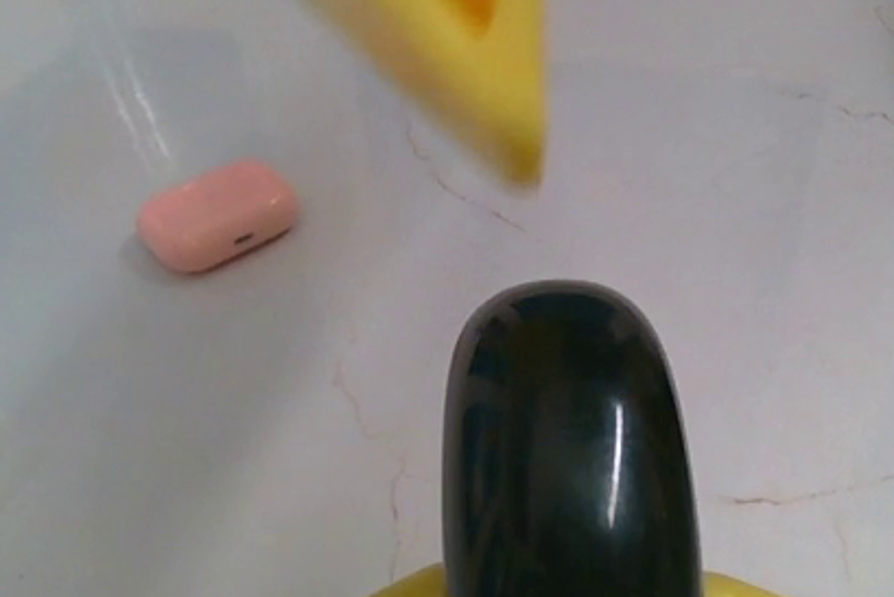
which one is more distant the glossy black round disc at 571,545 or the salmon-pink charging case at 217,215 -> The salmon-pink charging case.
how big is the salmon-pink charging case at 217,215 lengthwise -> About 6.0 centimetres.
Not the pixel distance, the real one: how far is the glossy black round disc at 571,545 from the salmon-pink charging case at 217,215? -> About 31.9 centimetres.
